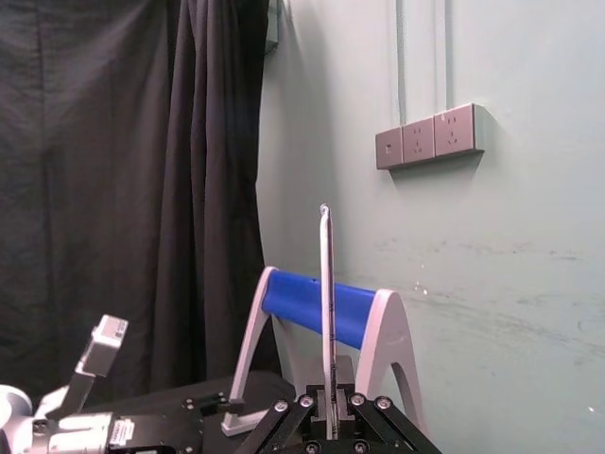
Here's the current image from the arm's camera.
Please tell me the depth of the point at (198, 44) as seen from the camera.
109.3 centimetres

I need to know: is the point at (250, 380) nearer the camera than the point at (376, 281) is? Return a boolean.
true

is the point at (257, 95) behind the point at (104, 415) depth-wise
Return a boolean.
true

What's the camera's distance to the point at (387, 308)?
40.7 centimetres

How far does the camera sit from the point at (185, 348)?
111.5 centimetres

